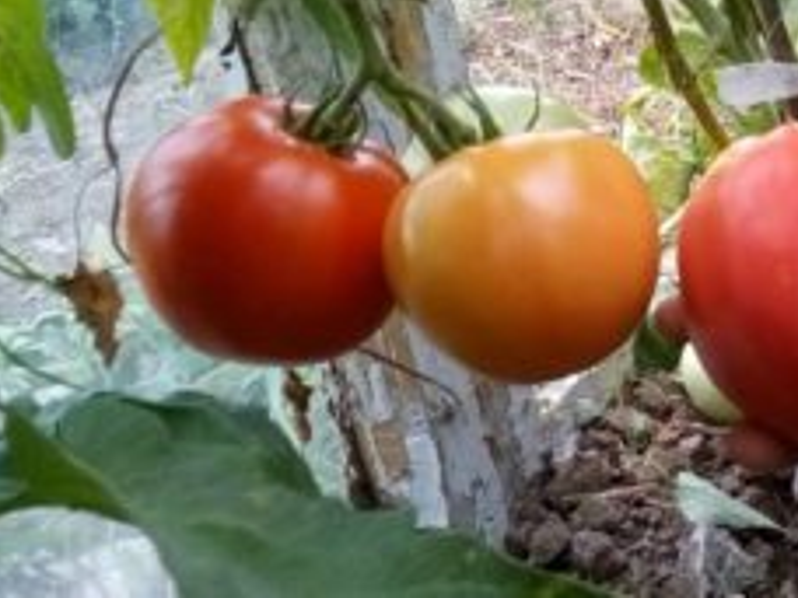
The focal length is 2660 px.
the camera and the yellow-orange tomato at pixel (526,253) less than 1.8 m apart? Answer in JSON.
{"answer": true}
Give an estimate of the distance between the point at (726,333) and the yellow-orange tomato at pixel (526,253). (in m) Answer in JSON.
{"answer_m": 0.065}
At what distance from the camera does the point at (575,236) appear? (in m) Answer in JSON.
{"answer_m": 0.777}
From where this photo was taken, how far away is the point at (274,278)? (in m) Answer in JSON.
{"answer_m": 0.783}
